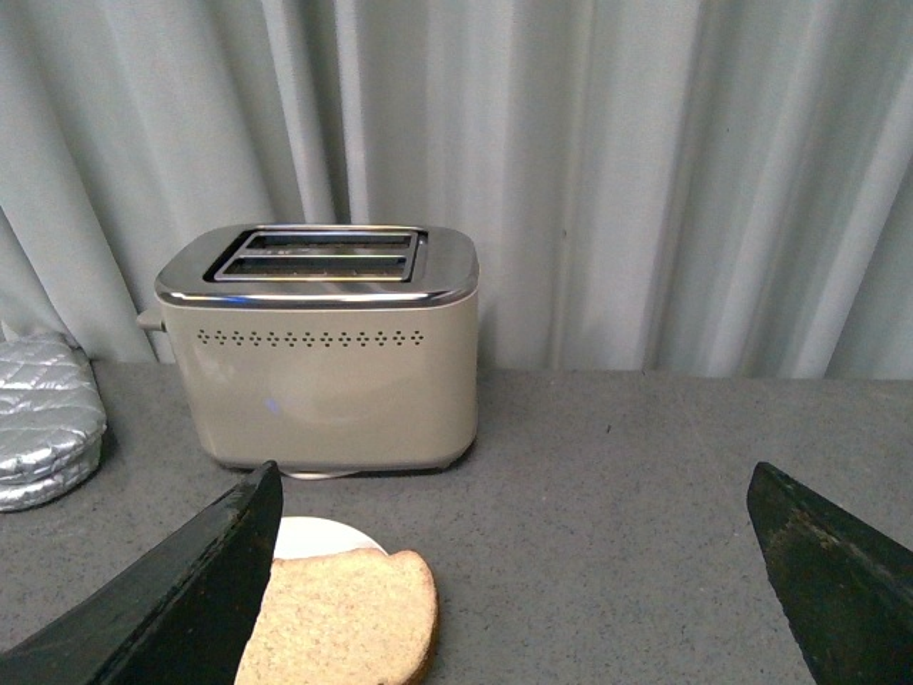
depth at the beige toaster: 427 mm.
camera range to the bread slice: 361 mm.
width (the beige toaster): 235 mm.
